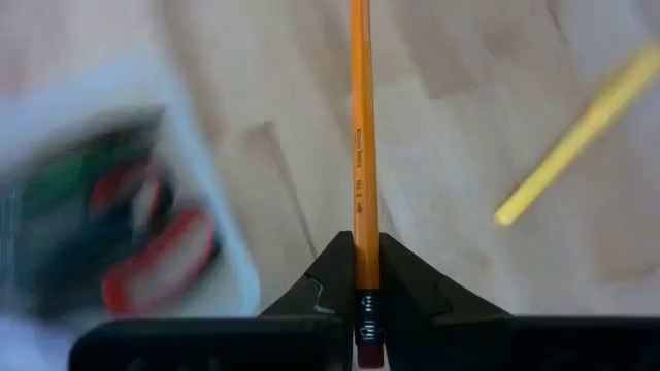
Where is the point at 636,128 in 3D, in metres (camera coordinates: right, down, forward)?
(0.168, -0.033, 0.182)

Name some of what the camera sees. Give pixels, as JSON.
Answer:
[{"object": "orange pencil", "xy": [359, 155]}]

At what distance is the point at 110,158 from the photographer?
0.178 metres

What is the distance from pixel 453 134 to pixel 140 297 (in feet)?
0.608

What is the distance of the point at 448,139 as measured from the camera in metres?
0.183

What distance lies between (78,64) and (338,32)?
153 millimetres

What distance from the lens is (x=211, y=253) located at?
176mm

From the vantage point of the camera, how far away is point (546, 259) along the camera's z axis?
172 mm

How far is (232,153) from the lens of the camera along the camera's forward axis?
0.604ft

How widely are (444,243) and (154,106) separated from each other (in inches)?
6.94

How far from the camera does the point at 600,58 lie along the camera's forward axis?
0.189 metres

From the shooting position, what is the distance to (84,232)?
0.170 metres

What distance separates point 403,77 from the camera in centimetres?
18.9

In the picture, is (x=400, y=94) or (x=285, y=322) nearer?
(x=285, y=322)

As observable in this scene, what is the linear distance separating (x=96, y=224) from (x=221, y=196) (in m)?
0.064

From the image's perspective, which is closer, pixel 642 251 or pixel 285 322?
pixel 285 322

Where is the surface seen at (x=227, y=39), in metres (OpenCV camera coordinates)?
(-0.062, -0.088, 0.195)
